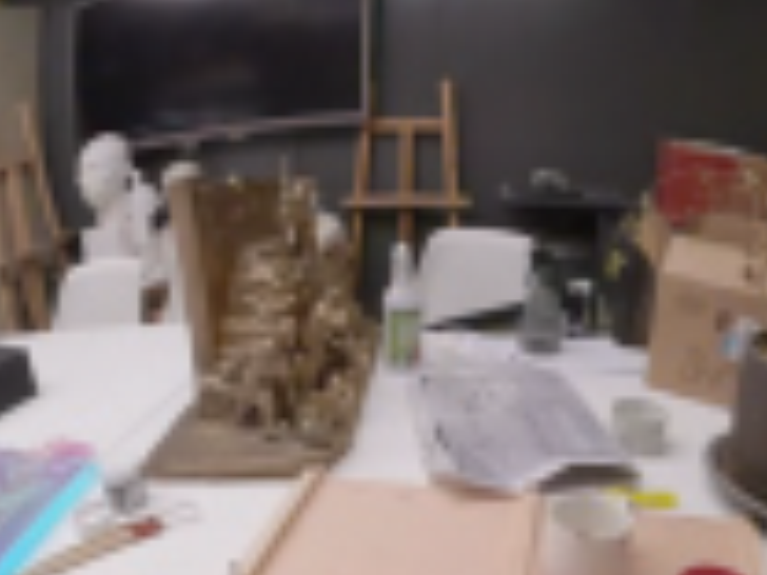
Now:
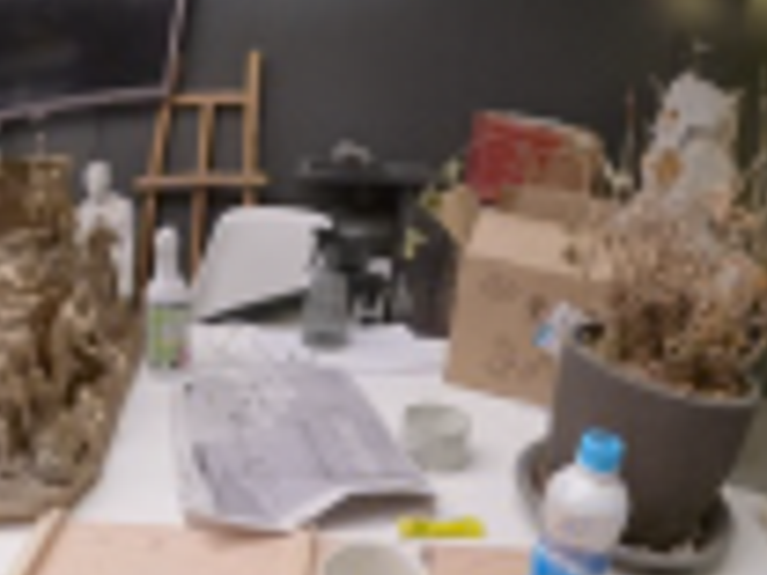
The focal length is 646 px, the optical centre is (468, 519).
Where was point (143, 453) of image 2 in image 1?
[387, 430]
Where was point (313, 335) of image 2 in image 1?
[529, 342]
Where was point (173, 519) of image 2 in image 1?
[418, 479]
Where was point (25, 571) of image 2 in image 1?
[292, 509]
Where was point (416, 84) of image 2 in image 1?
[601, 112]
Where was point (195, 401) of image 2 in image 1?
[431, 391]
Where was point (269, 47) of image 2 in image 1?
[458, 77]
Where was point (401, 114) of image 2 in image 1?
[590, 141]
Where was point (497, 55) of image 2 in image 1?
[673, 83]
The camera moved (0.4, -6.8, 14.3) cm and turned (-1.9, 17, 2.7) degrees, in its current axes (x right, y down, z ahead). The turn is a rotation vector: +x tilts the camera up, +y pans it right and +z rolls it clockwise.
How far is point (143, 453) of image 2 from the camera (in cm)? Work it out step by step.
In image 1: (387, 430)
Lens distortion: too large to triangulate
Estimated depth ~ 71.8 cm
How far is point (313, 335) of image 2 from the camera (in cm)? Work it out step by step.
In image 1: (529, 342)
Lens distortion: too large to triangulate
Estimated depth ~ 103.1 cm
